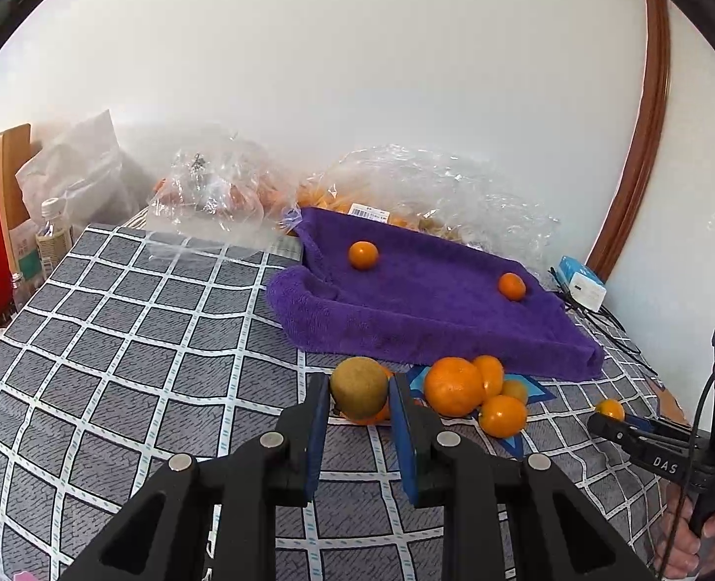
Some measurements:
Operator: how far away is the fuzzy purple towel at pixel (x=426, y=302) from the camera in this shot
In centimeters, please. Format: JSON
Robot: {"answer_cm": 30.6}
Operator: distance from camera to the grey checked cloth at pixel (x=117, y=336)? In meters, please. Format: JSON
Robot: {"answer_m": 0.160}
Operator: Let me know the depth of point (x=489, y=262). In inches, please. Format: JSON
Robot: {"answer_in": 16.4}
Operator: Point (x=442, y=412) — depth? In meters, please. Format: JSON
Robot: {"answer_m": 0.183}
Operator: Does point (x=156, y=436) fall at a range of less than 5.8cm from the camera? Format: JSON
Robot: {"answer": false}
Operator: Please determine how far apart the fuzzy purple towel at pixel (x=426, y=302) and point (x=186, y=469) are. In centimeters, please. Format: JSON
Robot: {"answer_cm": 27.5}
